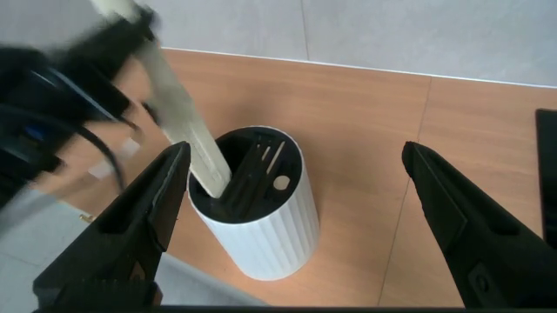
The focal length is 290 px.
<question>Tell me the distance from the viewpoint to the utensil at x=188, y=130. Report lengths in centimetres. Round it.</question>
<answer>31</answer>
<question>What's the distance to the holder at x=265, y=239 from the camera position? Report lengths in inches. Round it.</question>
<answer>14</answer>
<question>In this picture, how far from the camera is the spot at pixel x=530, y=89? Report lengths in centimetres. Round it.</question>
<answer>58</answer>
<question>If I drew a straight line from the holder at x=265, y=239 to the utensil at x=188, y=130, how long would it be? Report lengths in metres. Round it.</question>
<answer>0.16</answer>
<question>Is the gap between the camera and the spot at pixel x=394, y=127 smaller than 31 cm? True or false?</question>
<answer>false</answer>
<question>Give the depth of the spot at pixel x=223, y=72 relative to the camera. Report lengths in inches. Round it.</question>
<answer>34</answer>
